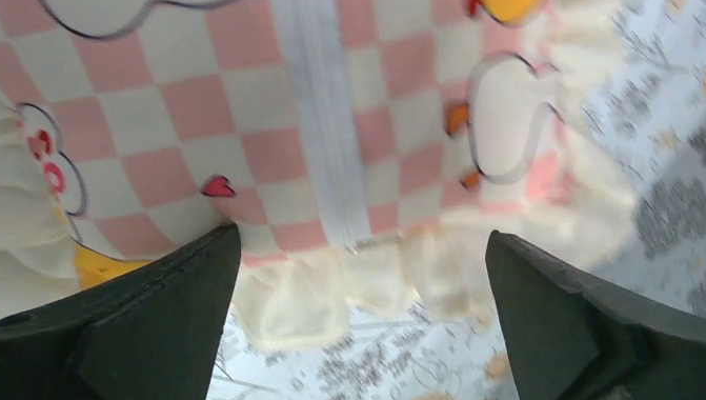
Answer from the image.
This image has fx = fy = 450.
Compared with the spot at (385, 360), is the spot at (382, 153) farther from the camera? -> No
What depth does the camera see the spot at (170, 340) at? [cm] A rough figure will do. Just the number. -> 10
camera to the spot at (124, 23) distance pls
[cm] A rough figure will do. Just the number. -> 12
How long would a straight line from the spot at (256, 153) to the spot at (124, 23) be? [cm] A rough figure will do. Just the number. -> 5
Estimate the distance that separates the spot at (618, 7) and the spot at (430, 51). [cm] A rough figure will do. Just the number. -> 15
Along the viewing direction, how far away is the spot at (430, 51)? [cm] A rough figure will do. Just the number. -> 13
What's nearer the camera in this picture, the spot at (256, 153) or the spot at (618, 7)? -> spot at (256, 153)
